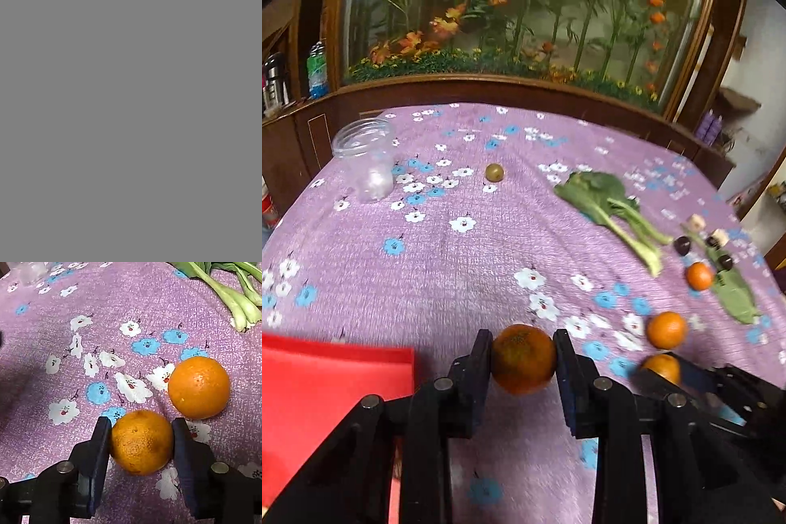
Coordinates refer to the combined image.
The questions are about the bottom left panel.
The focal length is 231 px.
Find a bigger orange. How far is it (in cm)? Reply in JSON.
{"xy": [199, 387], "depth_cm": 11.4}
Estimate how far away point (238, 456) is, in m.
0.111
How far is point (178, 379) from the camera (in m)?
0.122
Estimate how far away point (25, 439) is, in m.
0.150
